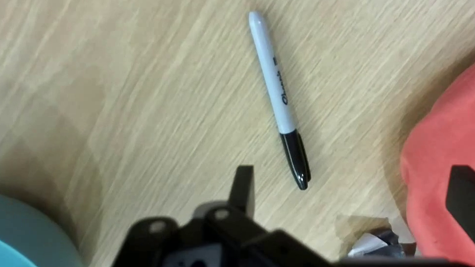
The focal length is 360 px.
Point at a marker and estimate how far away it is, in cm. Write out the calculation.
Pixel: (279, 101)
Endpoints: (252, 12), (306, 188)
Span in pixels = √((306 - 252)² + (188 - 12)²) = 184 px
Actual span ≈ 13.1 cm
Distance = focal length · actual span / span in pixels = 360 · 13.1 / 184 = 25.6 cm
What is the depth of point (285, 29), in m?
0.238
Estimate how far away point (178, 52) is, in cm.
24.0
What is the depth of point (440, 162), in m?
0.274
